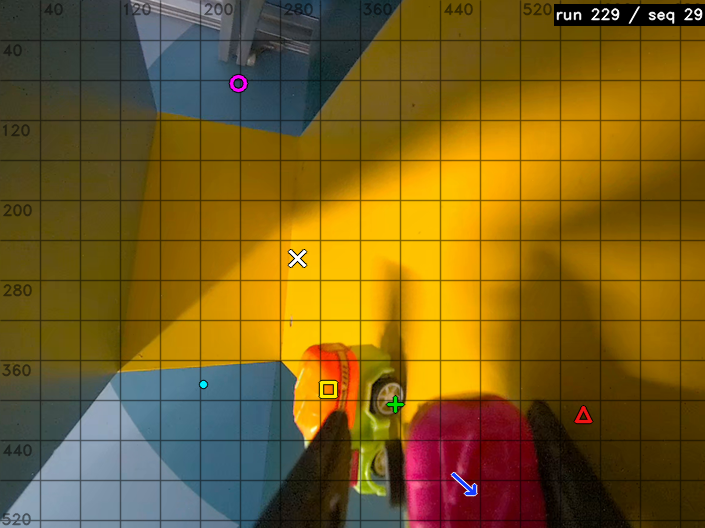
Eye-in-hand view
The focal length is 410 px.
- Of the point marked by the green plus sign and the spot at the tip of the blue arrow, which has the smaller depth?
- the spot at the tip of the blue arrow
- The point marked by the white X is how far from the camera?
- 378mm
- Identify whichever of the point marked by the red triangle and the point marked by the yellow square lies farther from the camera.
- the point marked by the yellow square
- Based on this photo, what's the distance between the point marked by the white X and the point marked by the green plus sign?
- 233mm
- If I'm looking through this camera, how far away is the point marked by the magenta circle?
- 502mm
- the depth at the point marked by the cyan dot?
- 522mm
